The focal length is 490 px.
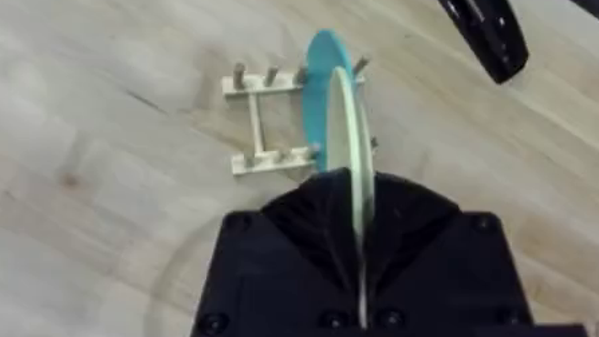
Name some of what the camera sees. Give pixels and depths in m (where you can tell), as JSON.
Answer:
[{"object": "plate", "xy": [354, 163]}, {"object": "rack", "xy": [257, 123], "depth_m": 0.429}]

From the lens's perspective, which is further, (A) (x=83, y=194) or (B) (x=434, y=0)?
(B) (x=434, y=0)

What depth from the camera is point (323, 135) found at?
39.8cm

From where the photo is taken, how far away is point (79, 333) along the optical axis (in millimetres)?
405

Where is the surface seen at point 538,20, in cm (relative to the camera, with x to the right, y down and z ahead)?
(25.2, -15.7, 48.8)

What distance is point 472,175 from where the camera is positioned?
462 millimetres

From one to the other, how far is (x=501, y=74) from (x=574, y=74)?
95 mm

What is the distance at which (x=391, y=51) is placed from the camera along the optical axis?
462 mm

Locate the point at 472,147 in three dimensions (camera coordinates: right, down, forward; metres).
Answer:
(0.169, -0.020, 0.465)

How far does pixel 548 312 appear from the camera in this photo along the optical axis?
460 millimetres

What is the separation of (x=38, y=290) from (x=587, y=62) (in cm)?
55.6

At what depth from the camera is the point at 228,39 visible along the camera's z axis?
0.441m

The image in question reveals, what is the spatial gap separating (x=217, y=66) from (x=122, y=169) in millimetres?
117

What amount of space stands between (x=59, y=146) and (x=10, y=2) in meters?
0.124

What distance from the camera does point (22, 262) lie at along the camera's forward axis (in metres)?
0.405

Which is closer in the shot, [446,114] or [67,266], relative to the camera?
[67,266]

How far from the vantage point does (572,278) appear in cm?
46.7
